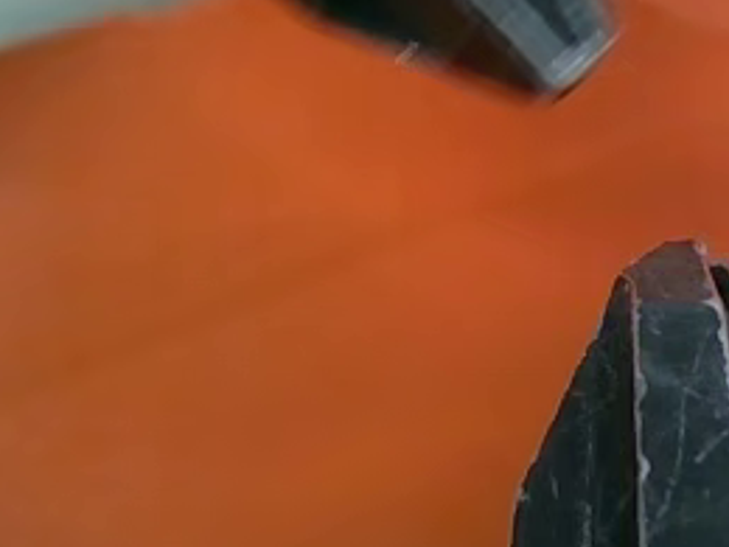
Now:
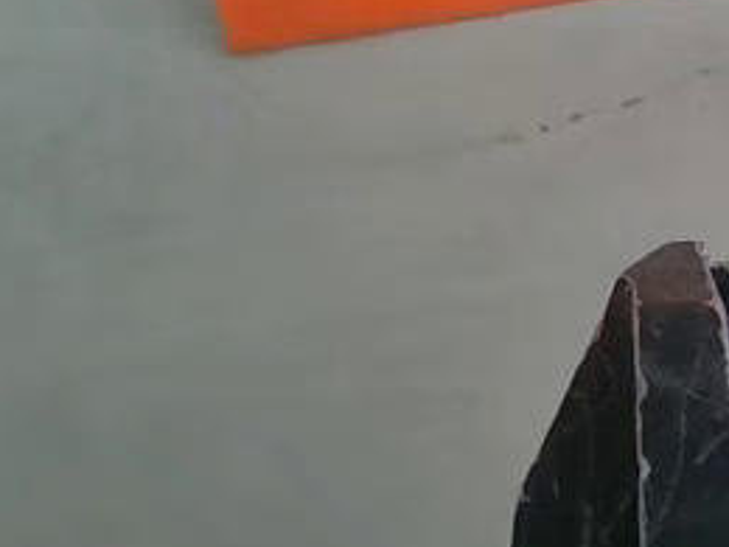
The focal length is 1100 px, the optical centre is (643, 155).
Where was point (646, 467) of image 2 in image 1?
on the gripper
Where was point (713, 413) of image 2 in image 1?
on the gripper
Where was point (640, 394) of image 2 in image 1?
on the gripper
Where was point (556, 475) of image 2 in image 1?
on the gripper
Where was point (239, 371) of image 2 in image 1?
out of view
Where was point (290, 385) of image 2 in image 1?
out of view
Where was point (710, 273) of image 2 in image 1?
on the gripper
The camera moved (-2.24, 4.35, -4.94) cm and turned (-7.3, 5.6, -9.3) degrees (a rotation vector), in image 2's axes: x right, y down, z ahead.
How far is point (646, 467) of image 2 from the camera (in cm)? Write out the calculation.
In image 1: it moves with the camera, so can't triangulate
Depth by eye ~ 6.4 cm
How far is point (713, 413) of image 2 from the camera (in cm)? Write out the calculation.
In image 1: it moves with the camera, so can't triangulate
Depth by eye ~ 6.8 cm
